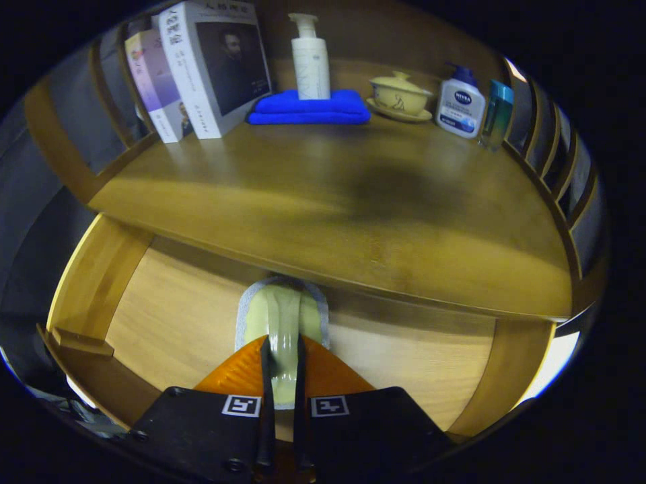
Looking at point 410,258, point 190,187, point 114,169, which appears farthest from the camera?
point 114,169

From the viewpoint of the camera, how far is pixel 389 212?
0.431 feet

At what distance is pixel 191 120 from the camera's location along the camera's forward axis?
175mm

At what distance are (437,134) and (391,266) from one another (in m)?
0.225

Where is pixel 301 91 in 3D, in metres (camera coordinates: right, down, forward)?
(-0.018, -0.227, 0.223)

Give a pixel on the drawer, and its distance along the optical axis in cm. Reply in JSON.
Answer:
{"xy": [175, 315], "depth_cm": 20.4}

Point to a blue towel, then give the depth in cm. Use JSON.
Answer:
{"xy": [310, 107], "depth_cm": 19.7}

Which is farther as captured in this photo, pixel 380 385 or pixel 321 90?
pixel 321 90

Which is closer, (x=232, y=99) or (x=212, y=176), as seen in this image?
(x=212, y=176)

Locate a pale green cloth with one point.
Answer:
(283, 315)

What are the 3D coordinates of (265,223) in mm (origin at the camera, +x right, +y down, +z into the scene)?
(-33, -13, 125)

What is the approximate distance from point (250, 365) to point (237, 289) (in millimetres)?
154

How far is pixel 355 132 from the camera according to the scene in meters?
0.199

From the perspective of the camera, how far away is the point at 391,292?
0.334 feet

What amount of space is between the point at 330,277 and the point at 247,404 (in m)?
0.075

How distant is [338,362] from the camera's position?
3.77 inches

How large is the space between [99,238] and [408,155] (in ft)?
1.139

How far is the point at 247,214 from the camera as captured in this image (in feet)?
0.426

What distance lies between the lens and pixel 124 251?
0.202 meters

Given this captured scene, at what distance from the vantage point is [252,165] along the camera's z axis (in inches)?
6.41
